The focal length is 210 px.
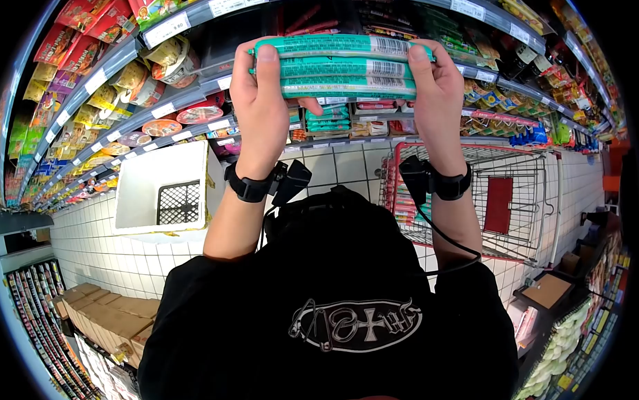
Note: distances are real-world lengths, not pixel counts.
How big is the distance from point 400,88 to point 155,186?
157.6 centimetres

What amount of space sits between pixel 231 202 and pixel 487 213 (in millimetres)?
1107

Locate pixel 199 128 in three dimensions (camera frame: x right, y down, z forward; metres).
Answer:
(-0.520, -0.311, 0.785)

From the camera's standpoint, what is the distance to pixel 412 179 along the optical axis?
0.255 metres

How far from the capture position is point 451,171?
21.7 cm

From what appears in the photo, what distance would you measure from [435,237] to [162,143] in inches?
44.22

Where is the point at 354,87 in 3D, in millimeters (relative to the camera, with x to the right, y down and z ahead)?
(34, -107, 184)

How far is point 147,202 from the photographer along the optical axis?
115.1 cm

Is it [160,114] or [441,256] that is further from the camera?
[160,114]

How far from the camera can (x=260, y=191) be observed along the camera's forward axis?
0.250 meters

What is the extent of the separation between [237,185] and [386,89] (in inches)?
7.62

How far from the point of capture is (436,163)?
23.1 cm

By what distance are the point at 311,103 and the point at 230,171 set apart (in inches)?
4.86

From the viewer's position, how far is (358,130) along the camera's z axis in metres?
1.246

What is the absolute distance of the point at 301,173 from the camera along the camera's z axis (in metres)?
0.260

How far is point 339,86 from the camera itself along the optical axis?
0.184 m

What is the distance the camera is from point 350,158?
57.42 inches

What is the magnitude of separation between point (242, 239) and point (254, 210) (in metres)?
0.049

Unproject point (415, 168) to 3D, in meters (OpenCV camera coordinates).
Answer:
(0.119, -0.039, 0.243)
